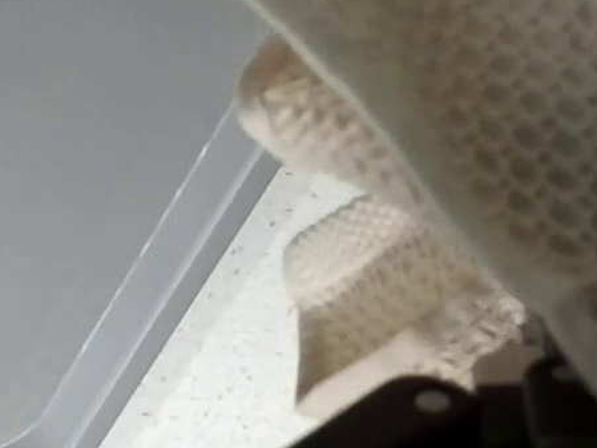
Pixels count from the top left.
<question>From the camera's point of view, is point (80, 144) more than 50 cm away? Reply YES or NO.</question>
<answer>NO.</answer>
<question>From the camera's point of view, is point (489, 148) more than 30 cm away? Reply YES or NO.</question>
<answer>NO.</answer>
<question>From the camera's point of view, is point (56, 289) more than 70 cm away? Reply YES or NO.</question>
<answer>NO.</answer>
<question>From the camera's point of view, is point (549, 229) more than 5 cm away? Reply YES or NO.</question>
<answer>YES.</answer>
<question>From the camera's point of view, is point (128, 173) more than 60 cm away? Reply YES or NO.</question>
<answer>NO.</answer>
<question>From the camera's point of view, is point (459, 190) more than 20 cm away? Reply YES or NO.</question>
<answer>NO.</answer>
